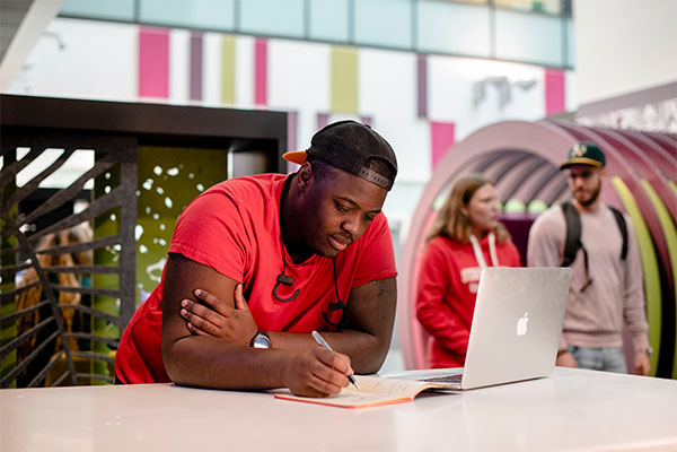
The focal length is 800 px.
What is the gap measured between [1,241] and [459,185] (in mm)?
2454

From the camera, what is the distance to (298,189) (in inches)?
85.7

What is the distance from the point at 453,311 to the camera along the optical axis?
14.5 ft

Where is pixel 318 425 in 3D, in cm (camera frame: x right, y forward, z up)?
(-4, 148, -37)

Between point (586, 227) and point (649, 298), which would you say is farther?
point (649, 298)

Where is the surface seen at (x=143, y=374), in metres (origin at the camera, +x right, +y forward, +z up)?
(-0.55, 2.25, -0.42)

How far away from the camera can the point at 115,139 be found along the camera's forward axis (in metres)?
3.66

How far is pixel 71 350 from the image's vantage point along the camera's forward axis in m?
3.79

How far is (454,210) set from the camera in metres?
4.59

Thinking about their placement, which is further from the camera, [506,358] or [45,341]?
[45,341]

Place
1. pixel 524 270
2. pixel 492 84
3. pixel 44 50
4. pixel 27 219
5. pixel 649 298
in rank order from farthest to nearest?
pixel 492 84 → pixel 44 50 → pixel 649 298 → pixel 27 219 → pixel 524 270

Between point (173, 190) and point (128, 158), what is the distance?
32 centimetres

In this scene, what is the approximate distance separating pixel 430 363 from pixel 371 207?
2579 millimetres

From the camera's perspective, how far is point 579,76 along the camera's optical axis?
328 inches

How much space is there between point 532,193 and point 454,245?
3247 millimetres

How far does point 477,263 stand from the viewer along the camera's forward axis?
4453mm

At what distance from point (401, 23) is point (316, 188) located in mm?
9014

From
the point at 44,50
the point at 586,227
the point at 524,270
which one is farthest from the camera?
the point at 44,50

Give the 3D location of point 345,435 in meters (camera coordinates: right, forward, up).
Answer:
(0.01, 1.39, -0.37)

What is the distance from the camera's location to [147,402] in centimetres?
174

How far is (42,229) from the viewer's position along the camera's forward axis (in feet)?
12.1

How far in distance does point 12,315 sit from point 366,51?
10.4 m

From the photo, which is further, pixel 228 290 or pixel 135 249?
pixel 135 249
